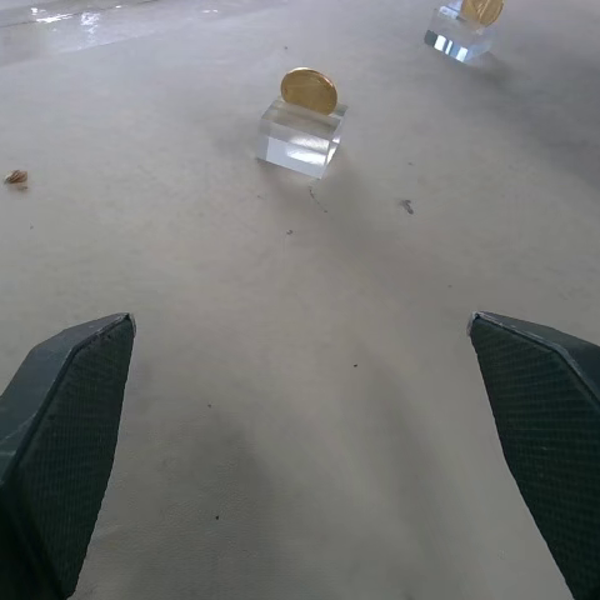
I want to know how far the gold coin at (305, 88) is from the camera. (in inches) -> ~8.1 in
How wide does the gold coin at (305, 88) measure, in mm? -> ~14 mm
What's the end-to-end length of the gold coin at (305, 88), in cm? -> ~2.4 cm
